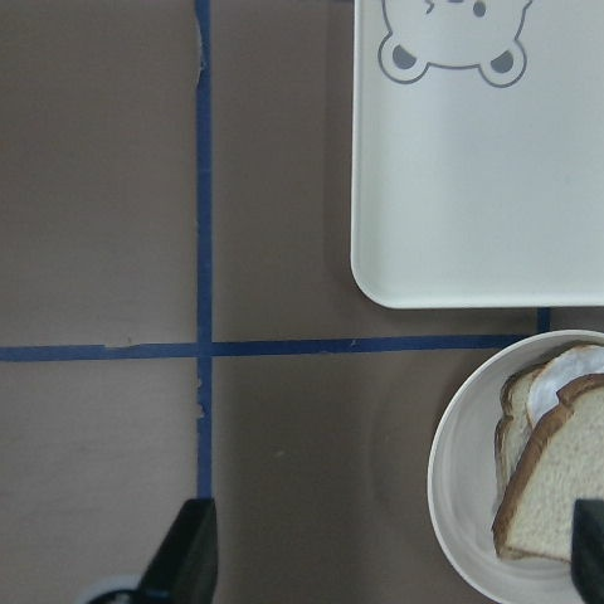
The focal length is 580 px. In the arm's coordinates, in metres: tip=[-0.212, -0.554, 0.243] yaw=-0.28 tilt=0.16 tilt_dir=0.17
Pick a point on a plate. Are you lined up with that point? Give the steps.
Plate: at (462, 483)
Where the gripper would land: (316, 372)
Error right in the image ≈ 0.102 m
Error up in the image ≈ -0.085 m
Image right, in the arm's axes = (cos(yaw), sin(yaw)) = (cos(-0.28), sin(-0.28)) = (0.961, -0.276)
Image up, in the arm's axes = (-sin(yaw), cos(yaw)) = (0.276, 0.961)
Move = error right · image right + error up · image up = 0.102 · (0.961, -0.276) + (-0.085) · (0.276, 0.961) = (0.075, -0.110) m
New position = tip + move = (-0.212, -0.554) + (0.075, -0.110) = (-0.137, -0.664) m
Length of the move = √(0.075² + (-0.110)²) = 0.133 m
Lined up (within 0.02 m)? 0.133 ≥ 0.02, so no
